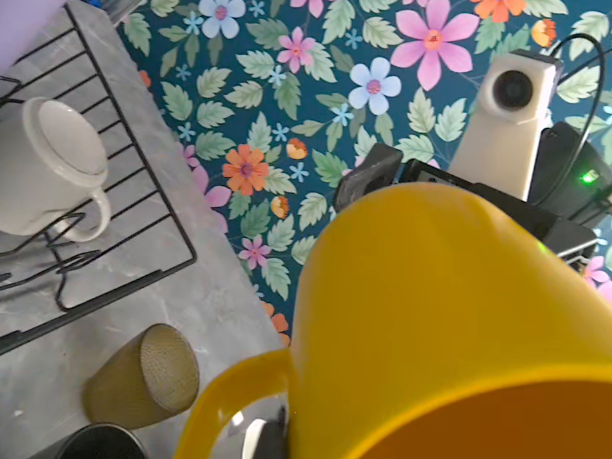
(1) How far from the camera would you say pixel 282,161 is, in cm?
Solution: 80.3 centimeters
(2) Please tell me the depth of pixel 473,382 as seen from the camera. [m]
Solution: 0.064 meters
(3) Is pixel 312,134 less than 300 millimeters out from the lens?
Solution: no
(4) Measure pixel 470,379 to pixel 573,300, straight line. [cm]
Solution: 2.9 centimeters
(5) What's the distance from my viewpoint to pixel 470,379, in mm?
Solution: 64 millimeters
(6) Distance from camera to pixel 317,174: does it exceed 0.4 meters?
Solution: yes
